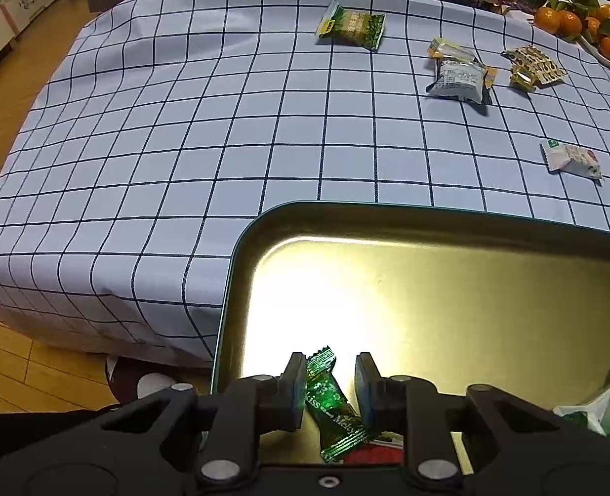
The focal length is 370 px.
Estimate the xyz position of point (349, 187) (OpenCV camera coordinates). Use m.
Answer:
(0.032, -0.044, 0.266)

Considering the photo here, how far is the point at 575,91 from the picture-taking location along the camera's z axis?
1.028 feet

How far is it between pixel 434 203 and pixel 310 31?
0.835 feet

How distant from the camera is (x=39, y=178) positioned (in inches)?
12.36

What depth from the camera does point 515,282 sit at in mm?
211

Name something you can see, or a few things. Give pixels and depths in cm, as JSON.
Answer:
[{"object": "white-red packet", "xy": [572, 158], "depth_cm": 24.8}, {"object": "dark green candy", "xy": [332, 408], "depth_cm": 16.2}, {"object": "red wrapper", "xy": [372, 455], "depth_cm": 16.7}, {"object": "gold tray", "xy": [475, 269], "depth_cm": 21.6}, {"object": "green packet", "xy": [352, 27], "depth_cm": 33.7}, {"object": "grey pouch", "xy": [458, 79], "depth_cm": 28.5}]

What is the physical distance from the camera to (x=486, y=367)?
190 mm

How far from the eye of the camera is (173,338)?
0.839ft

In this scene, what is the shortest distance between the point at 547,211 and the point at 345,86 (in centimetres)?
20.9

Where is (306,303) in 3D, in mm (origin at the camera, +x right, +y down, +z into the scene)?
(1, 32, 213)

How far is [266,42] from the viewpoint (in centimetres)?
36.6

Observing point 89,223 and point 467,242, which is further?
point 89,223

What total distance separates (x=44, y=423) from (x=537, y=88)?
55.3 cm

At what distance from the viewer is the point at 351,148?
284mm

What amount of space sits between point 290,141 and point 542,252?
8.27 inches

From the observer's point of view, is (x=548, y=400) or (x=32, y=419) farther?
(x=32, y=419)

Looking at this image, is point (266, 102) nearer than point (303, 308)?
No

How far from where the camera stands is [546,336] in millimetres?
194
